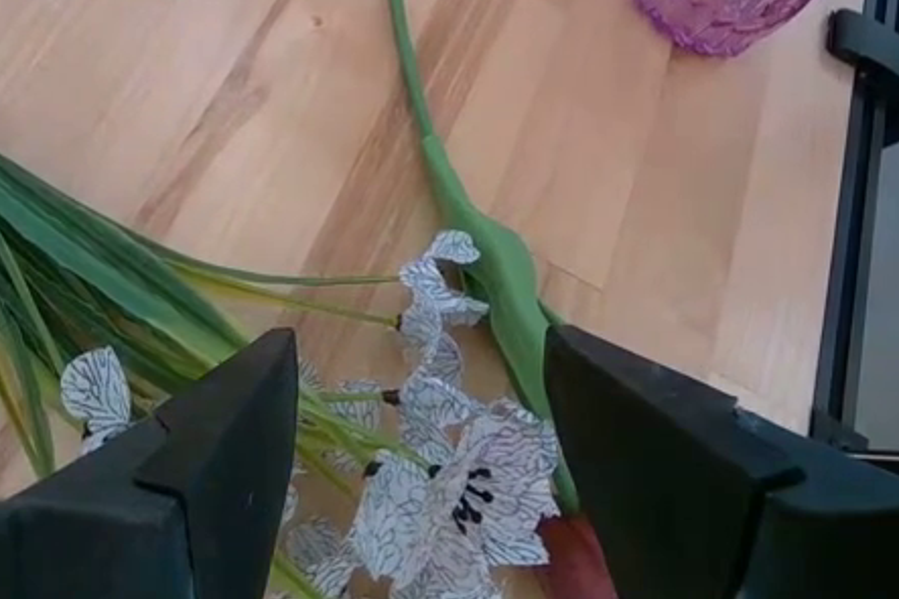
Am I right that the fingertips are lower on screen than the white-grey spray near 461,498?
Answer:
no
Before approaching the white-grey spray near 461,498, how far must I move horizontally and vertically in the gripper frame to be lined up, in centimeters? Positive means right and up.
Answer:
[1.5, -5.6]
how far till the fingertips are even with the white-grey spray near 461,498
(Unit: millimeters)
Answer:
32
